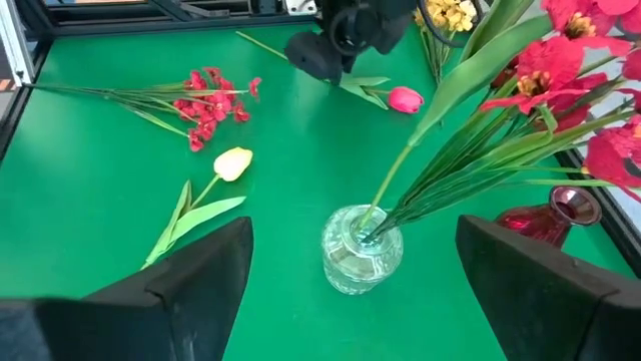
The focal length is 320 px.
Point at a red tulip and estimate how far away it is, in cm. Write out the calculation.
Position in the image: (406, 99)
Opposite edges: (391, 93), (419, 107)
Size in pixels = √((419 − 391)² + (107 − 93)²) = 31 px
Physical size ≈ 4.5 cm
Distance from the camera = focal length × physical size / size in pixels = 320 × 4.5 / 31 = 46.5 cm
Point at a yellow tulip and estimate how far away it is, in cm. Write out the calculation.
Position in the image: (232, 161)
Opposite edges: (219, 176), (246, 149)
Size in pixels = √((246 − 219)² + (176 − 149)²) = 38 px
Physical size ≈ 4.7 cm
Distance from the camera = focal length × physical size / size in pixels = 320 × 4.7 / 38 = 39.6 cm
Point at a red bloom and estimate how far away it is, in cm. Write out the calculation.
Position in the image: (551, 60)
Opposite edges: (522, 53), (540, 104)
Size in pixels = √((540 − 522)² + (104 − 53)²) = 54 px
Physical size ≈ 2.1 cm
Distance from the camera = focal length × physical size / size in pixels = 320 × 2.1 / 54 = 12.4 cm
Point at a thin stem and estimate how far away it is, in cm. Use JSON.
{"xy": [207, 189], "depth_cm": 39.7}
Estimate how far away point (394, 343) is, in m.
0.315
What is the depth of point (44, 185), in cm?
39.8
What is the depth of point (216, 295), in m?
0.078
